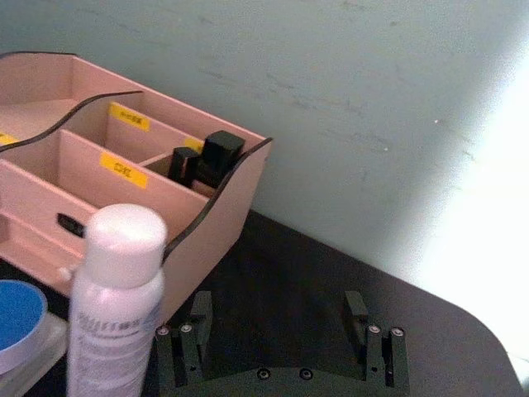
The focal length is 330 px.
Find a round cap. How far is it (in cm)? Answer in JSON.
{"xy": [126, 233], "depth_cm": 14.2}
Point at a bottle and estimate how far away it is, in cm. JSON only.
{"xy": [118, 281], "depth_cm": 14.5}
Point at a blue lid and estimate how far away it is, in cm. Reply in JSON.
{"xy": [22, 302], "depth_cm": 19.6}
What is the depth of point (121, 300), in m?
0.149
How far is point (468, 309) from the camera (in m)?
0.450
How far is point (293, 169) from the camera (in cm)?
45.7
